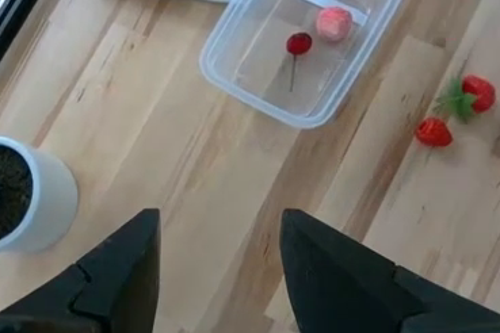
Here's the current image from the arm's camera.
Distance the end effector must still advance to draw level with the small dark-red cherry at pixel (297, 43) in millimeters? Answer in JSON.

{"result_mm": 314}

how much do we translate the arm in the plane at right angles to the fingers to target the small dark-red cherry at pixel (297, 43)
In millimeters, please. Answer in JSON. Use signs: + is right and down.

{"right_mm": 88, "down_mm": -14}

